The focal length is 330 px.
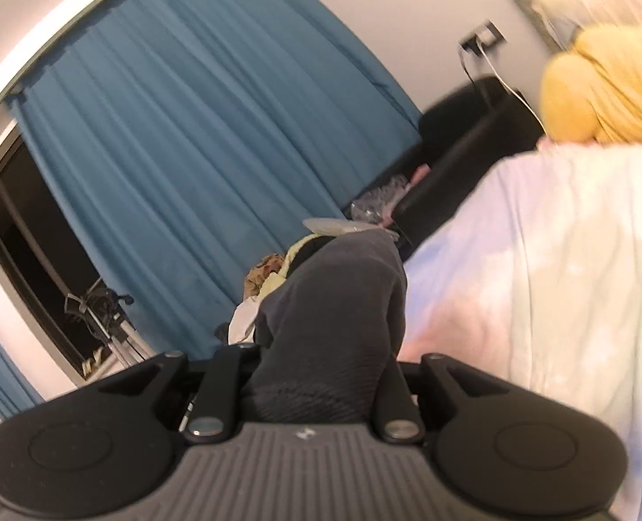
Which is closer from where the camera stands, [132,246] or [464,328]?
[464,328]

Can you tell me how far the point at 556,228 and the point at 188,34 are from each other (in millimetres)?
1700

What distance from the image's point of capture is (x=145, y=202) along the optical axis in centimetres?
132.0

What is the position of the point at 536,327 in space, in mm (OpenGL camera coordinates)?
(205, -64, -261)

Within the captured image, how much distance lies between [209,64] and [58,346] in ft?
5.67

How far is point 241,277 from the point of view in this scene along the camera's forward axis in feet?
4.83

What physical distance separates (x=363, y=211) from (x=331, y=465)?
53.31 inches

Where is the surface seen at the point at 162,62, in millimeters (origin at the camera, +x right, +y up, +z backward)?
(-755, 956, -1256)

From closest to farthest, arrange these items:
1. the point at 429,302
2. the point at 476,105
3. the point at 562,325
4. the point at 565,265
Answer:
1. the point at 562,325
2. the point at 565,265
3. the point at 429,302
4. the point at 476,105

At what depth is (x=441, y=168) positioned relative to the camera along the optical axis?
859 mm

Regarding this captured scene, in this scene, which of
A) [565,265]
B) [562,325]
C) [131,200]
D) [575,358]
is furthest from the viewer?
[131,200]

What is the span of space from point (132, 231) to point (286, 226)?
71.7 centimetres

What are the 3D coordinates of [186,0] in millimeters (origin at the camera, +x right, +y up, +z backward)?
(-688, 1363, -1223)

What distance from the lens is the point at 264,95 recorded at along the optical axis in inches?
55.11

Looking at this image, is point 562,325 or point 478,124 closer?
point 562,325

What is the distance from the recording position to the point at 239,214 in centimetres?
144.6

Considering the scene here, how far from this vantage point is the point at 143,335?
124.9 cm

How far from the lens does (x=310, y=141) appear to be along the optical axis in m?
1.48

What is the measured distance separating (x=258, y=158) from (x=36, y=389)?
1867mm

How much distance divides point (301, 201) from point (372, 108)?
24.02 inches

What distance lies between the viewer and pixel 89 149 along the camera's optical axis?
1223 millimetres

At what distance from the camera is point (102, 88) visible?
1.20 metres
